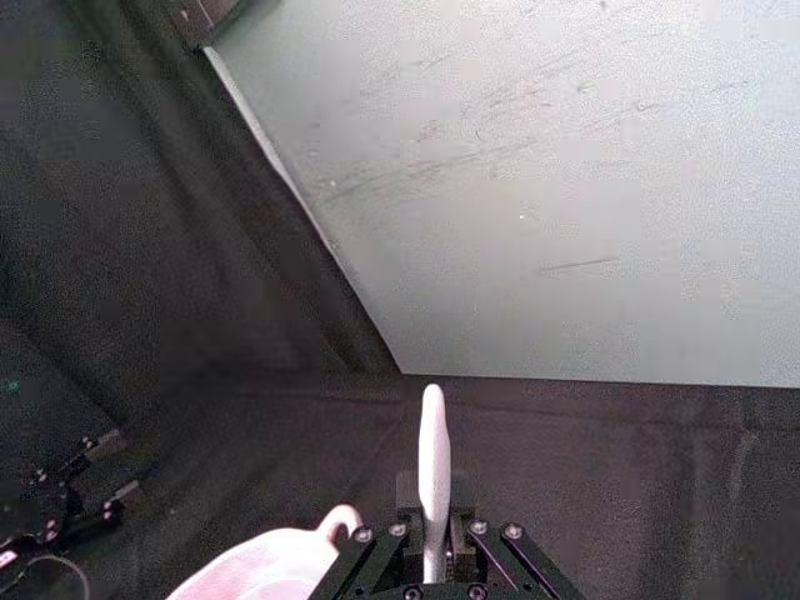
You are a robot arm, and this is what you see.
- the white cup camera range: 0.34 m.
